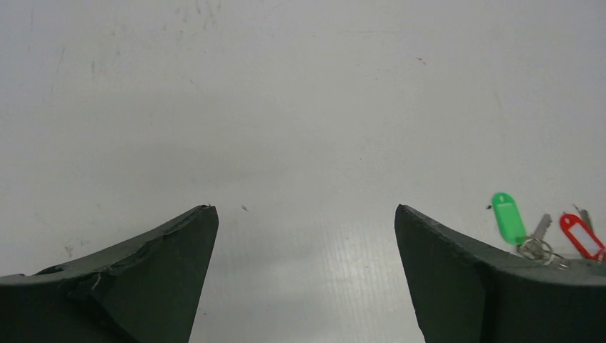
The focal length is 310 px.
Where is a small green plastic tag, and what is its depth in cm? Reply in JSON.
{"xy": [512, 229], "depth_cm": 28.5}
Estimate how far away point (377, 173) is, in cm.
28.8
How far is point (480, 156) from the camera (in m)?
0.31
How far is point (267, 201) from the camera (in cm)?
26.8
